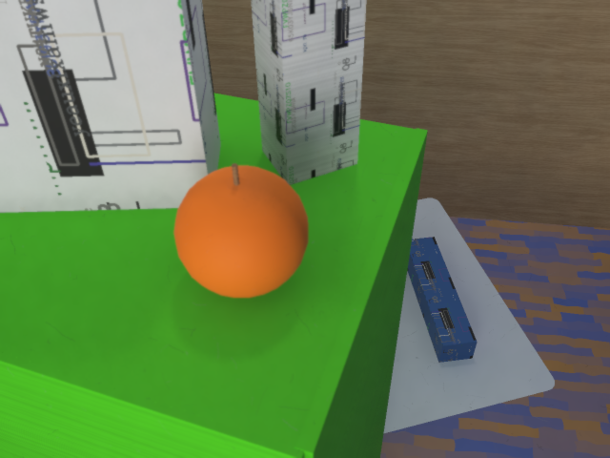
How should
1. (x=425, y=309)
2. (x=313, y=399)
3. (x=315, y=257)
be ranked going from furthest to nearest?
(x=425, y=309)
(x=315, y=257)
(x=313, y=399)

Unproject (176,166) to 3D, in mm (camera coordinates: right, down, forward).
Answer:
(-67, -33, 326)

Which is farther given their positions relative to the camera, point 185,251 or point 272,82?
point 272,82

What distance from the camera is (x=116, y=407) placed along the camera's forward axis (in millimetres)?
266

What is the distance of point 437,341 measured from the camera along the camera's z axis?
0.843 meters

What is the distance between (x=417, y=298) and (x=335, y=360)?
66.8cm

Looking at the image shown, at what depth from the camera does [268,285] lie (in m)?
0.276

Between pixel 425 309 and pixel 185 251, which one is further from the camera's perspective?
pixel 425 309

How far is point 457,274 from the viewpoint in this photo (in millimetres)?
962

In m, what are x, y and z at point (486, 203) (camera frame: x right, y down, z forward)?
(0.424, -0.059, 1.452)

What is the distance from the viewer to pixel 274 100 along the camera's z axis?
332 millimetres

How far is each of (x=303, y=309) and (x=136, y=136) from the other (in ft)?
0.395

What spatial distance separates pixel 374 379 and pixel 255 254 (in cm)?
19.3

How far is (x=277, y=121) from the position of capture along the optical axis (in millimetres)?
339

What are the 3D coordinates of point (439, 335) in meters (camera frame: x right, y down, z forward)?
(0.180, 0.142, 0.831)

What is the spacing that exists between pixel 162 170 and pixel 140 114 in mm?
35

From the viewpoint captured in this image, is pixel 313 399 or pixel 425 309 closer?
pixel 313 399

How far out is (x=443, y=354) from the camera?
0.833m

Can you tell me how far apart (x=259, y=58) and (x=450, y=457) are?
0.587m

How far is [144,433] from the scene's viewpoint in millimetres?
275

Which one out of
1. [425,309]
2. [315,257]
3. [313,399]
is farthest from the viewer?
[425,309]

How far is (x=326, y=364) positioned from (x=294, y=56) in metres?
0.148

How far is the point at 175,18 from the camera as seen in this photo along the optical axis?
10.65 inches
